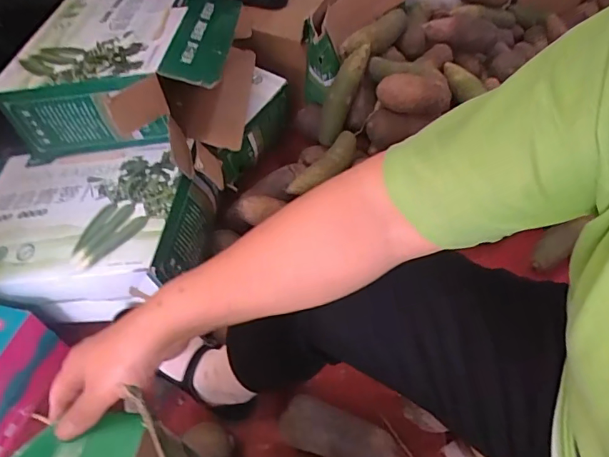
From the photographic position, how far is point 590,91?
0.22 meters

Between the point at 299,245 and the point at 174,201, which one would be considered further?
the point at 174,201

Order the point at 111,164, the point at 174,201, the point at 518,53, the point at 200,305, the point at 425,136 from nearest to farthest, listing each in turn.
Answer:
the point at 425,136 → the point at 200,305 → the point at 174,201 → the point at 111,164 → the point at 518,53

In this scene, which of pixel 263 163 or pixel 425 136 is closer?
pixel 425 136

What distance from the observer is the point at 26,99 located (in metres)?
0.75

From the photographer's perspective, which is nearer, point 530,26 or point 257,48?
point 257,48

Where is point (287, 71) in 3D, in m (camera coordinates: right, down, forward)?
(-0.038, -0.365, 1.089)

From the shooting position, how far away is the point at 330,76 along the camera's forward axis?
998 millimetres

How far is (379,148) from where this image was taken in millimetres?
1021

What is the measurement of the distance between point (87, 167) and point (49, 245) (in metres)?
0.17

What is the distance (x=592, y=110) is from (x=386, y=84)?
75.0cm

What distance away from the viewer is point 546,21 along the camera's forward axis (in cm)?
120.0

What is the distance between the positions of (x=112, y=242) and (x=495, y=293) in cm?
53.1

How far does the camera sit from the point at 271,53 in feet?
3.55

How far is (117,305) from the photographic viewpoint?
741 mm

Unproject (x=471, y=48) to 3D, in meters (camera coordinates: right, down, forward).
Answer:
(0.411, -0.443, 1.115)

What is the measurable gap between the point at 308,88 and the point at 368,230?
80.1 cm

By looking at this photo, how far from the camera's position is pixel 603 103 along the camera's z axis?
214 millimetres

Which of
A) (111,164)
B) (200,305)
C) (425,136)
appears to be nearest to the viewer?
(425,136)

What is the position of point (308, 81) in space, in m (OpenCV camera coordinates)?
(0.011, -0.329, 1.039)

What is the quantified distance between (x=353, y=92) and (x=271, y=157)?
0.725 ft

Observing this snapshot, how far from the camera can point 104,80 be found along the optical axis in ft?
2.39

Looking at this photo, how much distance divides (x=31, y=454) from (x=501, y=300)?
0.42 metres
